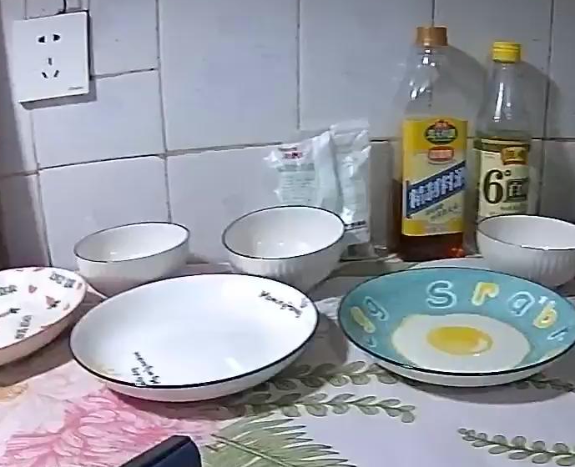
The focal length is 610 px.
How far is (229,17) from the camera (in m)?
0.646

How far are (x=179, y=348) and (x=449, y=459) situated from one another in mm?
246

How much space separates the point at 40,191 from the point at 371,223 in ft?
1.273

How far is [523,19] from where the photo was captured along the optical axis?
0.674 metres

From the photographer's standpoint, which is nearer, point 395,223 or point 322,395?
point 322,395

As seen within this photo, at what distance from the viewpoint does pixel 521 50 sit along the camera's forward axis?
686 mm

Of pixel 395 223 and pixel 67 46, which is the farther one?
pixel 395 223

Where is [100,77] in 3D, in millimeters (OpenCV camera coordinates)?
(-209, -173, 650)

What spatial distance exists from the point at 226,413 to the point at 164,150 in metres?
0.352

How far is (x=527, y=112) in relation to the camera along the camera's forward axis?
0.669 metres

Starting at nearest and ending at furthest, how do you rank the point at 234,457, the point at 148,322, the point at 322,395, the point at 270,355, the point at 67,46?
the point at 234,457 < the point at 322,395 < the point at 270,355 < the point at 148,322 < the point at 67,46

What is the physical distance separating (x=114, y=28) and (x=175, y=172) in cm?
17.6

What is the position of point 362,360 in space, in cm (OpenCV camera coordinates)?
(5.9, 10.0, 48.2)

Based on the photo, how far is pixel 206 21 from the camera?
64.5 centimetres

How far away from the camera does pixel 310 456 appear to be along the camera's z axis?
37.1 cm

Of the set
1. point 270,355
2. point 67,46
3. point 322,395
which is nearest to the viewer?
point 322,395

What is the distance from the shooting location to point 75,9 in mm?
623

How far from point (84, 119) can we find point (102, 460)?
0.406 m

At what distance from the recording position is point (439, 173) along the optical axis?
0.656 m

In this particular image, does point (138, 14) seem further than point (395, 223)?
No

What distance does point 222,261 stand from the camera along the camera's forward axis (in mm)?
721

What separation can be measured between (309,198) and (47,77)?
321 millimetres

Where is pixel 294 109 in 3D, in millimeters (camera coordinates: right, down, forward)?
(5, -137, 684)
